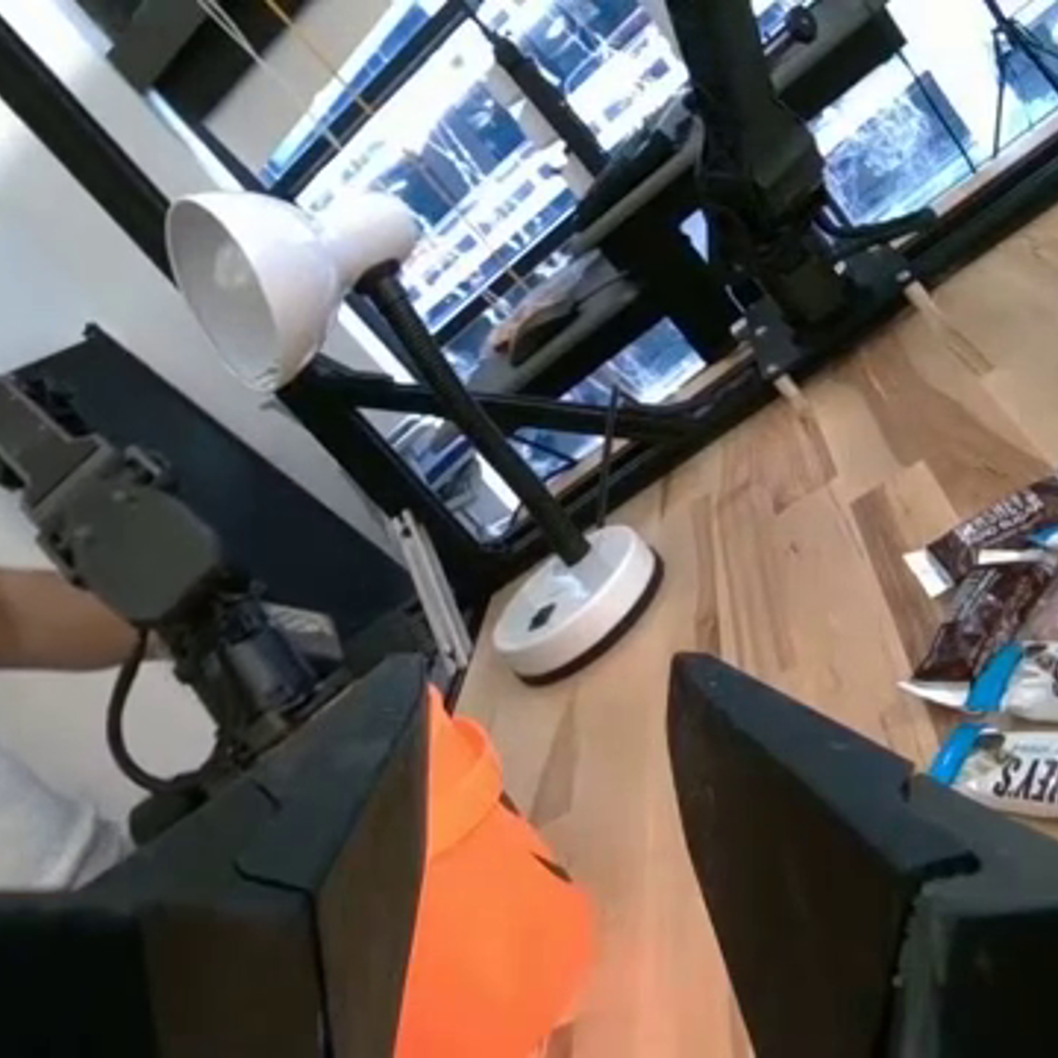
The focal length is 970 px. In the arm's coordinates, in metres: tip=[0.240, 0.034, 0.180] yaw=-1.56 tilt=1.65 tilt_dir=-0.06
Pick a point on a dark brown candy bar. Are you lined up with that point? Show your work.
Dark brown candy bar: pixel (994, 601)
Where the gripper would land if it went straight down: below the picture
Offset right in the picture ≈ 0.101 m
Offset up in the picture ≈ 0.249 m
Picture right, in the arm's axes = (cos(yaw), sin(yaw)) = (cos(-1.56), sin(-1.56)) = (0.011, -1.000)
Picture up, in the arm's axes = (-sin(yaw), cos(yaw)) = (1.000, 0.011)
Move = offset right * picture right + offset up * picture up = 0.101 * (0.011, -1.000) + 0.249 * (1.000, 0.011) = (0.250, -0.098) m
Target = tip + move = (0.240, 0.034) + (0.250, -0.098) = (0.490, -0.064) m
Distance to move = sqrt(0.250^2 + (-0.098)^2) = 0.269 m
Lined up (within 0.02 m)? 0.269 >= 0.02, so no
